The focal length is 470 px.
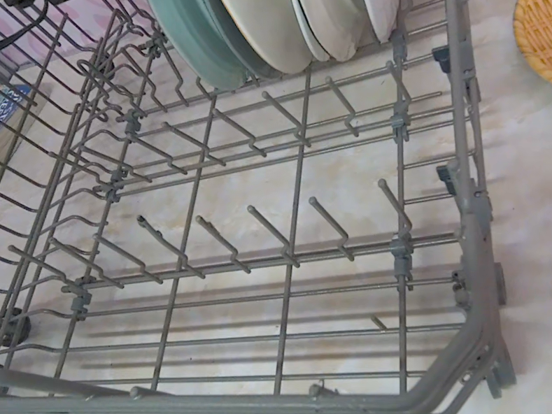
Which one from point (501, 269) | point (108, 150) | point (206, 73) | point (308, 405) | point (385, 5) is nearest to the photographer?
point (308, 405)

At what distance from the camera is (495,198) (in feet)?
1.088

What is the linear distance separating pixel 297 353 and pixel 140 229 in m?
0.207

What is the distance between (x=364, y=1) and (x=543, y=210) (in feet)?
0.619

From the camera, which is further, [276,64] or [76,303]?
[76,303]

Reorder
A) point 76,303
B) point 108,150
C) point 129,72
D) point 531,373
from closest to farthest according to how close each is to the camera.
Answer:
point 531,373 < point 76,303 < point 108,150 < point 129,72

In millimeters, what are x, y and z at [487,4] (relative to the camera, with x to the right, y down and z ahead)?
(200, -178, 419)

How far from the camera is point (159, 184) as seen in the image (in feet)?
1.596

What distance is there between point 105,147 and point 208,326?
9.94 inches

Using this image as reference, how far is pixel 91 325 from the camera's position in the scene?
18.01 inches

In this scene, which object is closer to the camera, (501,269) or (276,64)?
(501,269)

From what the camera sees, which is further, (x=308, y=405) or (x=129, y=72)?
(x=129, y=72)

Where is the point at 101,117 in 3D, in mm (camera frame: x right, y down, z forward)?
(-196, -97, 579)

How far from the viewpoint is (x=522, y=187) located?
0.325m

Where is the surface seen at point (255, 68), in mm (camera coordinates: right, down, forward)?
(-14, -101, 373)

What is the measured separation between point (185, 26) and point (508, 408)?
1.083 ft

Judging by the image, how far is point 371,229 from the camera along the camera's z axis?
373 millimetres

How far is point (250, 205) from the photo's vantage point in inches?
17.34

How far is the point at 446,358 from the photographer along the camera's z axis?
0.513 feet

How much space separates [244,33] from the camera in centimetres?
33.9

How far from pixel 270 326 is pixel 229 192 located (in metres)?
0.133

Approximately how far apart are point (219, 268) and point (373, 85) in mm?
206

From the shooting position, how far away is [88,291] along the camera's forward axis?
1.524 feet
